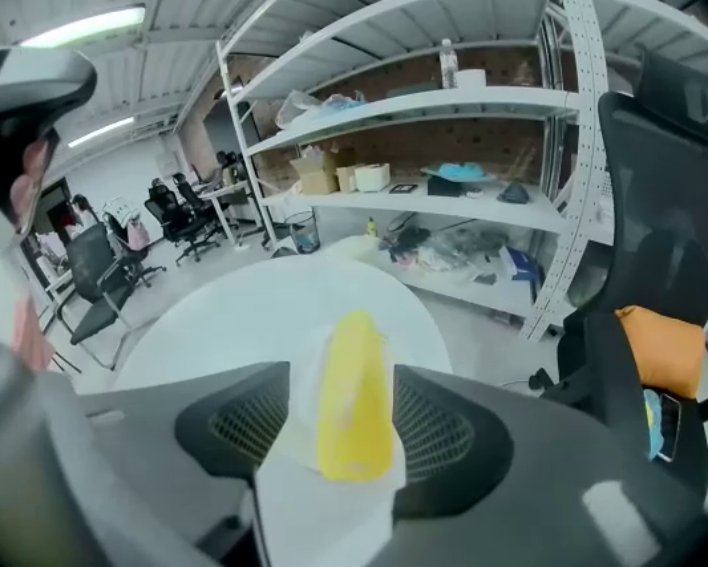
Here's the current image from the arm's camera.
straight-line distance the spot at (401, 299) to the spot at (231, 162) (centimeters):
242.9
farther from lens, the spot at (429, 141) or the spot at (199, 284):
spot at (199, 284)
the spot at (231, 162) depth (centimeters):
173.6
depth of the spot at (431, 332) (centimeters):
22.2
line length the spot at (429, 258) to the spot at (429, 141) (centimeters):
75.6
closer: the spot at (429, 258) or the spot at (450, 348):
spot at (450, 348)
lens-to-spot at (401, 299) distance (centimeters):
27.3
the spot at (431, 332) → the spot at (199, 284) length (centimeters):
214.0
